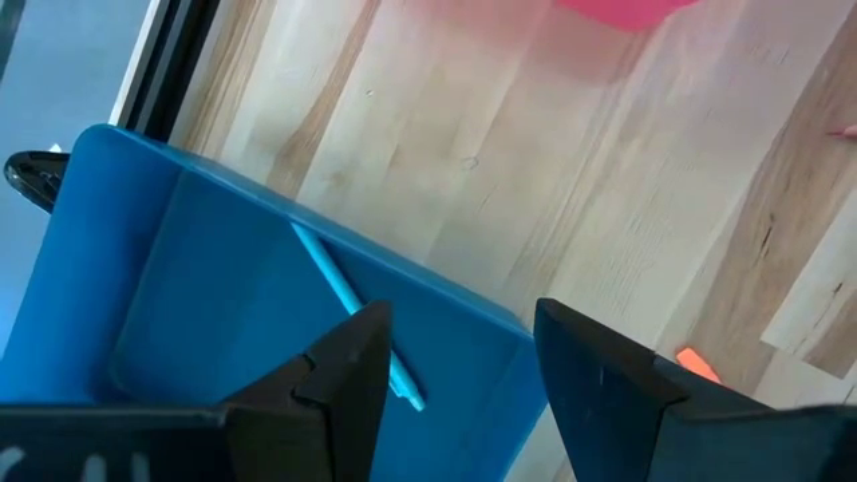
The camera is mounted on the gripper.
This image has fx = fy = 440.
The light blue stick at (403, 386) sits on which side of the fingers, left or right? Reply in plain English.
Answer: The lateral correction needed for the light blue stick at (403, 386) is to the left.
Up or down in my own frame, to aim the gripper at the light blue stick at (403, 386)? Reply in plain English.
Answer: In the gripper frame, pointing straight at the light blue stick at (403, 386) requires the gripper to move down.
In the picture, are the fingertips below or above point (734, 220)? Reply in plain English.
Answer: The fingertips appear below point (734, 220) in the picture.
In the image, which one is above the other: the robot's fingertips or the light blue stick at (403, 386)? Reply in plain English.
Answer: In the image, the robot's fingertips are above the light blue stick at (403, 386).
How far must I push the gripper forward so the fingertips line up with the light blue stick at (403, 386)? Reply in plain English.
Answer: Only counting the approach direction, the light blue stick at (403, 386) is forward of the fingertip plane by 4.4 in.
